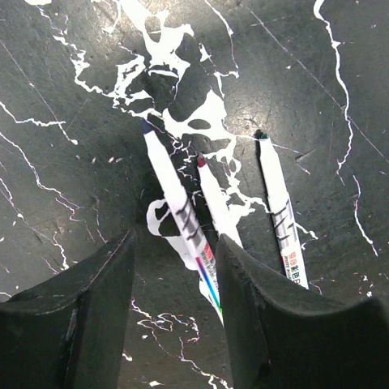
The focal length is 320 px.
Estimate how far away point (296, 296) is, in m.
0.075
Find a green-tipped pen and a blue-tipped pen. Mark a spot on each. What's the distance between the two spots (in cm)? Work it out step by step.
Green-tipped pen: pixel (274, 203), depth: about 15.1 cm
Blue-tipped pen: pixel (168, 178), depth: about 15.0 cm
Difference across the image: about 5.2 cm
Depth difference = 15.1 - 15.0 = 0.1 cm
Straight-line distance = sqrt(difference across the image^2 + depth difference^2) = sqrt(5.2^2 + 0.1^2) = 5.2 cm
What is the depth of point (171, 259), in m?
0.169
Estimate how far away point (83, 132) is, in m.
0.140
